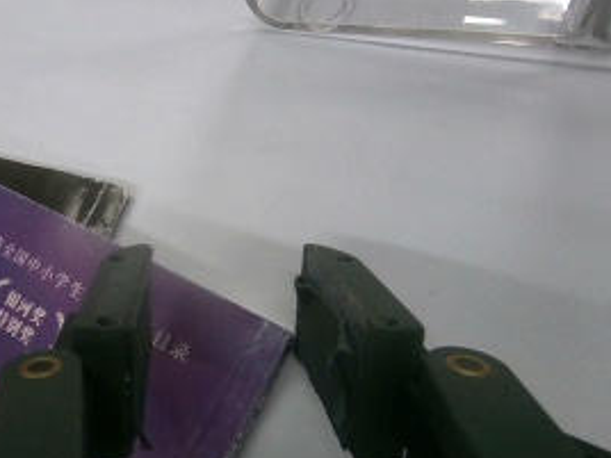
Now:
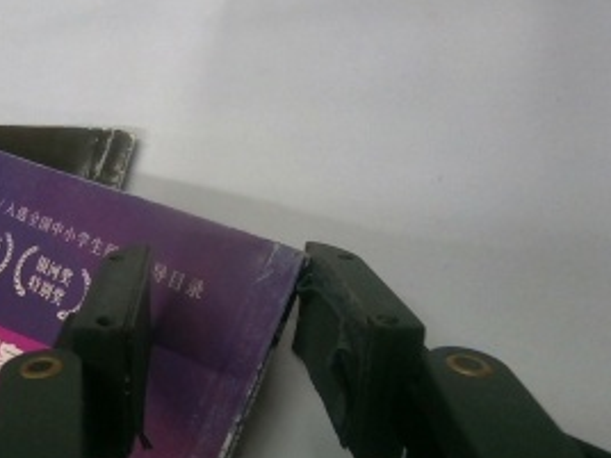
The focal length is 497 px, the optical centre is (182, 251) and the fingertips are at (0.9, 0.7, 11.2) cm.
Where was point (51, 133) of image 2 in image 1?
[41, 172]
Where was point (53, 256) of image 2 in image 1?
[25, 292]
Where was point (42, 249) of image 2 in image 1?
[14, 283]
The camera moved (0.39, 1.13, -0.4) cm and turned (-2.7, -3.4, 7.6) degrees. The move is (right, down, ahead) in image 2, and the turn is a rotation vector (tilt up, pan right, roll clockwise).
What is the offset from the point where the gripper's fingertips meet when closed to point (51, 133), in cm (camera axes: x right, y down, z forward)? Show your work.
In image 1: (41, 172)
Lens distortion: small
Without the rotation = (41, 172) rotated by (2.7, 3.4, -7.6) degrees = (61, 167)
Disparity in y = 167 − 133 = 34 px
Pixels from centre = 167 − 251 = -84 px
Depth = (focal length × move down − pixels from centre × move ahead) ÷ disparity = (497 × 1.13 − (-84) × (-0.4)) ÷ 34 = (561.61 − 33.6) ÷ 34 = 528.01 ÷ 34 = 15.5 cm
Right of the camera = (x − centre x) × depth ÷ focal length = (51 − 182) × 15.5 ÷ 497 = -4.1 cm
Down from the camera = (y − centre y) × depth ÷ focal length = (133 − 251) × 15.5 ÷ 497 = -3.7 cm
From the fingertips = (right, down, depth) − fingertips = (-4.1, -3.7, 15.5) − (0.9, 0.7, 11.2) = (-5.0, -4.4, 4.3) cm
Would the fingertips close on that exact spot? no
